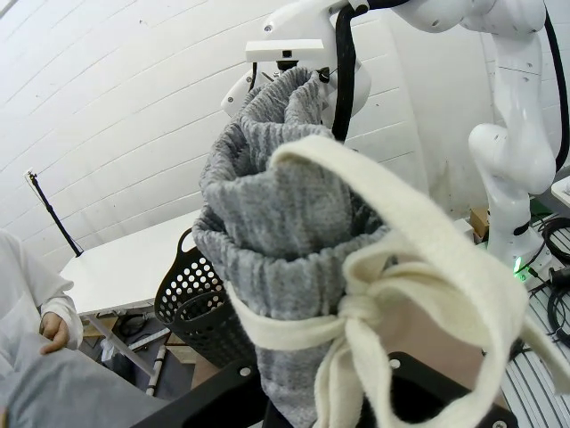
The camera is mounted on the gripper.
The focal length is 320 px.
Give me the depth of point (409, 131).
Approx. 1.57 m.
Distance of point (101, 170) from the lens?
Approx. 1.64 m.
What is the true 3D distance from point (101, 170) to point (409, 131)?
Approx. 1.73 m.
